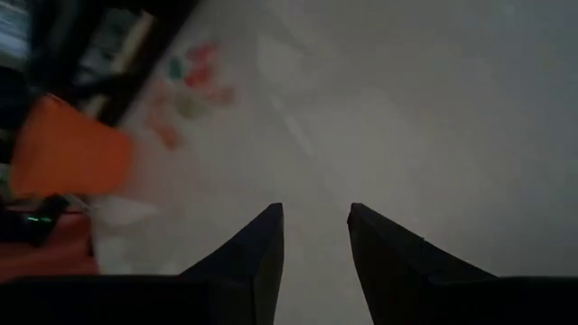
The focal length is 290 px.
Q1. How far is the spot at x=206, y=54 from the spot at x=2, y=53?
(A) 590.4cm (B) 323.6cm
A1. B

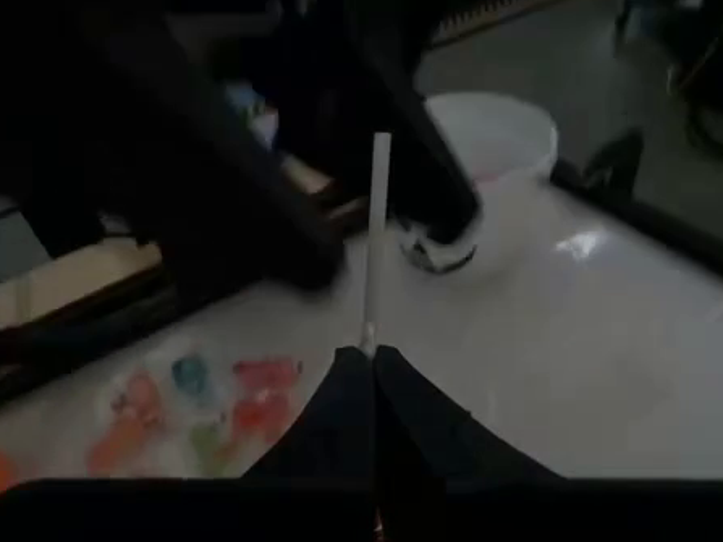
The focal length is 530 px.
Q2. How far is the spot at x=503, y=15 from the spot at x=510, y=107?
(A) 317.0cm (B) 1351.6cm (C) 153.6cm (D) 654.6cm
A2. A

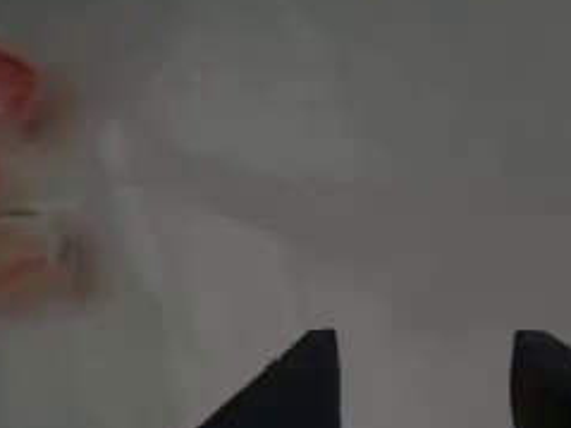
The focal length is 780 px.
Q3. How far is the spot at x=495, y=199 from the spot at x=44, y=398?
(A) 7.7cm (B) 14.1cm
A3. B

